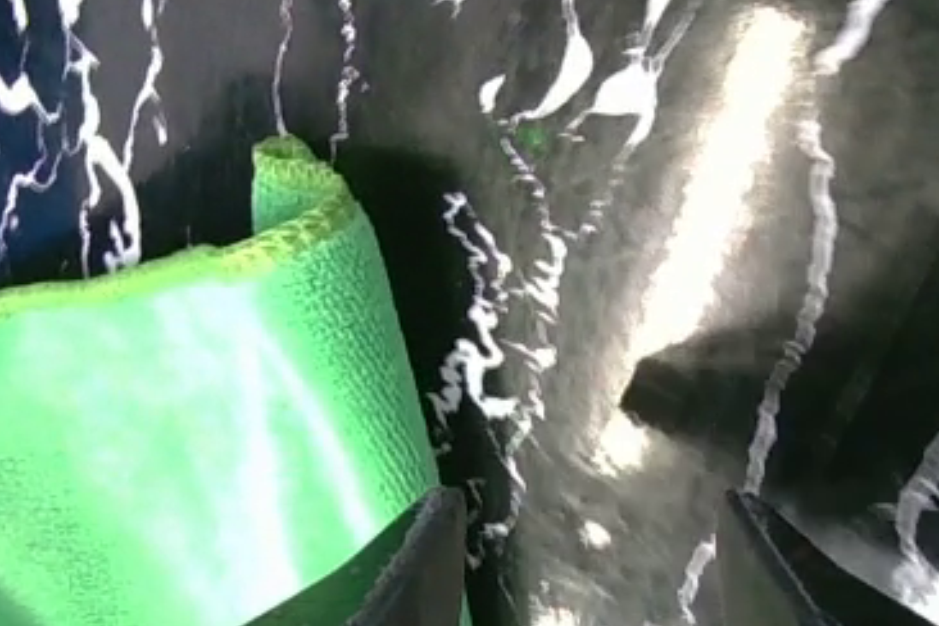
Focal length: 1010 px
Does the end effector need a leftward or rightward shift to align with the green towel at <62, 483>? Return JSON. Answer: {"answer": "left"}
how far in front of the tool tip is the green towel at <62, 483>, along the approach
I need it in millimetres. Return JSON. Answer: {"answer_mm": 46}
